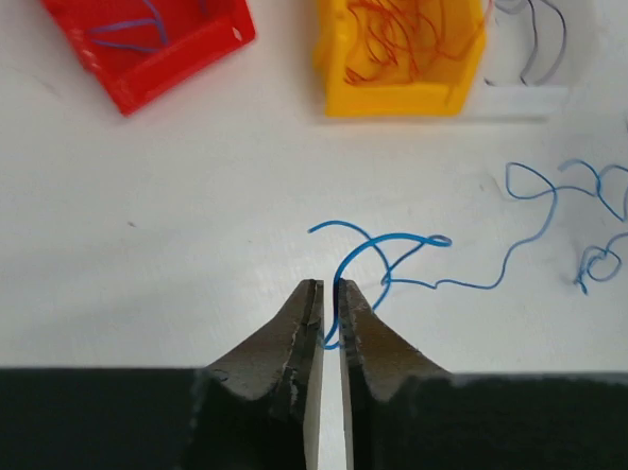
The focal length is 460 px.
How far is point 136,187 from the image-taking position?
1.189 feet

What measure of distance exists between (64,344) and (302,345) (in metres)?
0.313

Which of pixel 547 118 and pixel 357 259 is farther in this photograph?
pixel 547 118

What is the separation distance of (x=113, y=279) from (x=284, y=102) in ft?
0.655

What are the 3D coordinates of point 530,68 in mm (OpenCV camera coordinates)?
(217, -167, 445)

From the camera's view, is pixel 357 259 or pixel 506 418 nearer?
pixel 506 418

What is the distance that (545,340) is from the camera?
423 millimetres

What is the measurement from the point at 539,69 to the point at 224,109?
1.016ft

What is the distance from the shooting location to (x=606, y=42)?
0.476 meters

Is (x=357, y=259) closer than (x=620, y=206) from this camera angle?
Yes

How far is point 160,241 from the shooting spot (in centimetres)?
36.2

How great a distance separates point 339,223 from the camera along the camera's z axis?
0.393 meters

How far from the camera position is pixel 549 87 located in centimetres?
39.8

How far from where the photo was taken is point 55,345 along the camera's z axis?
34.0 centimetres

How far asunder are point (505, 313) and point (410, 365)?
1.239ft

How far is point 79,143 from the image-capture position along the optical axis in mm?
357

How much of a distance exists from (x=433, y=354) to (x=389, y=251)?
0.099 metres

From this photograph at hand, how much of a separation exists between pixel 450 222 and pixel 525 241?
0.268 ft

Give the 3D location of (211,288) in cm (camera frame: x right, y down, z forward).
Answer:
(-8.2, 4.3, 36.6)

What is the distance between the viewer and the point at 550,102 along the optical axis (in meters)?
0.407

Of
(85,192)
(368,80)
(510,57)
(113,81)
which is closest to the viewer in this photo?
(113,81)

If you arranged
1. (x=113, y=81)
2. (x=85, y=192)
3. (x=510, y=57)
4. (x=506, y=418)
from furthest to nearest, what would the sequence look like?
(x=510, y=57) > (x=85, y=192) > (x=113, y=81) > (x=506, y=418)

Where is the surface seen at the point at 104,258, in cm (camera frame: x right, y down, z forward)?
(-16.0, 1.8, 35.2)
